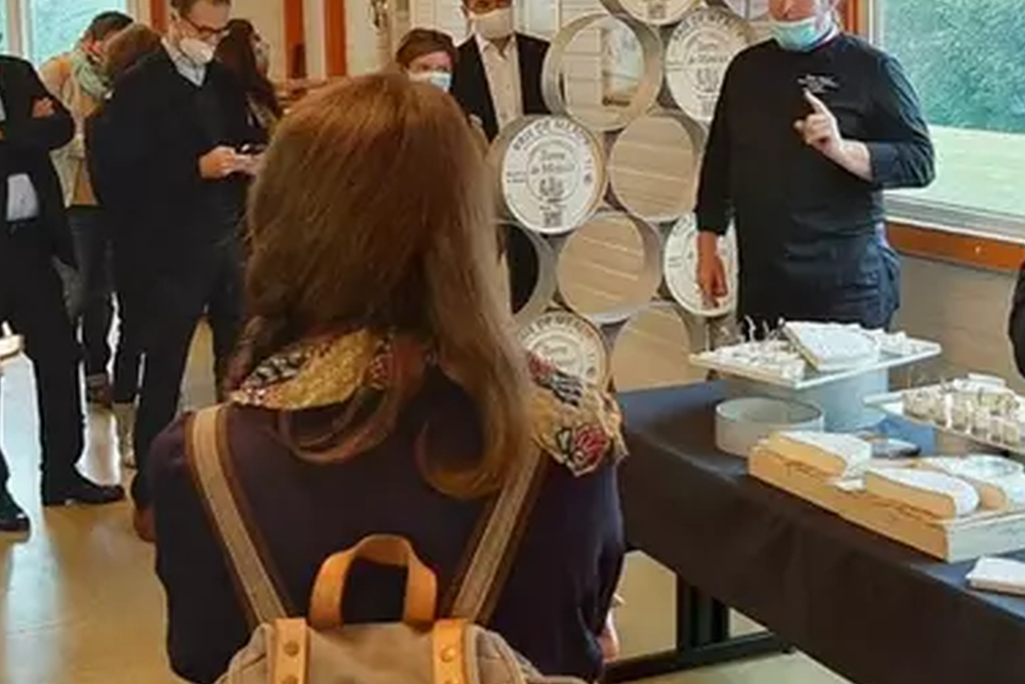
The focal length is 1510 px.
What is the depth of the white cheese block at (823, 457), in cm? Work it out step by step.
Edge pixels: (760, 445), (872, 456)
Real size ≈ 19.2 cm
Size in pixels = sqrt((872 - 760)^2 + (456 - 445)^2) = 113 px
Depth = focal length * real size / size in pixels = 1510 * 19.2 / 113 = 256.6 cm
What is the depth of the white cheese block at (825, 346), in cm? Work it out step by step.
Edge pixels: (787, 340), (879, 345)
Real size ≈ 18.3 cm
Size in pixels = sqrt((879 - 787)^2 + (345 - 340)^2) = 92 px
Depth = focal length * real size / size in pixels = 1510 * 18.3 / 92 = 300.4 cm
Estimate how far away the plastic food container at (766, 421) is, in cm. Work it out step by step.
Edge pixels: (713, 426), (824, 426)
Real size ≈ 21.0 cm
Size in pixels = 824 - 713 = 111 px
Depth = focal length * real size / size in pixels = 1510 * 21.0 / 111 = 285.7 cm
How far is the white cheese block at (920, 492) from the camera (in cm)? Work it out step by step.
Edge pixels: (865, 472), (977, 507)
Real size ≈ 18.0 cm
Size in pixels = sqrt((977 - 865)^2 + (507 - 472)^2) = 117 px
Depth = focal length * real size / size in pixels = 1510 * 18.0 / 117 = 232.3 cm
